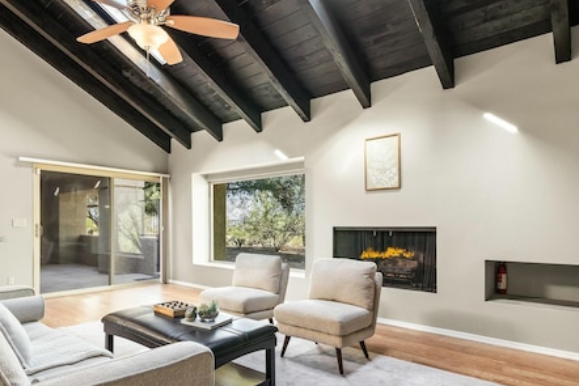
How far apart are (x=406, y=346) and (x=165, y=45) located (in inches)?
130

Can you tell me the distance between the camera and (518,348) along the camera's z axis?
11.8 ft

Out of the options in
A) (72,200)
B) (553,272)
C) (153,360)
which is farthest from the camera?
(72,200)

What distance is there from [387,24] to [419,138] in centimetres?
120

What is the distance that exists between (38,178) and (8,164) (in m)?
0.41

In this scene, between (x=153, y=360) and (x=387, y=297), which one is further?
(x=387, y=297)

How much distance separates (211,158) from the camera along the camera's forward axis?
6271mm

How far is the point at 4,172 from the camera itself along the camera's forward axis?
15.7 feet

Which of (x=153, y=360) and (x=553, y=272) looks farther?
(x=553, y=272)

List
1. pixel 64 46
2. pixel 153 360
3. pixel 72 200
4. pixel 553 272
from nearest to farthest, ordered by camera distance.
1. pixel 153 360
2. pixel 553 272
3. pixel 64 46
4. pixel 72 200

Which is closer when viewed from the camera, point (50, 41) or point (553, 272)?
point (553, 272)

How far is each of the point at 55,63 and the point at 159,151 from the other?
7.06 ft

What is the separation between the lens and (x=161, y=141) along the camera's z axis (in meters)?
6.81

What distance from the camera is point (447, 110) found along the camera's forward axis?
4.14 metres

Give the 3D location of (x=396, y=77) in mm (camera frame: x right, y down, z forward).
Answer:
(1158, -1264, 4464)

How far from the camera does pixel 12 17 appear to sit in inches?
188

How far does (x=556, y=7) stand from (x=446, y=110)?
1173mm

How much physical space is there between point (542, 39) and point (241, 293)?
11.7 feet

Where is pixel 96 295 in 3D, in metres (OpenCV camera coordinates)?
(-2.98, 1.58, 5.43)

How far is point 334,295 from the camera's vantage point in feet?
10.9

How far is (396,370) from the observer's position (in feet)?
9.62

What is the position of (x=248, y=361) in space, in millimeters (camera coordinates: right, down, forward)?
(-346, 1400, 3017)

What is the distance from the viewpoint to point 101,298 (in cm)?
517
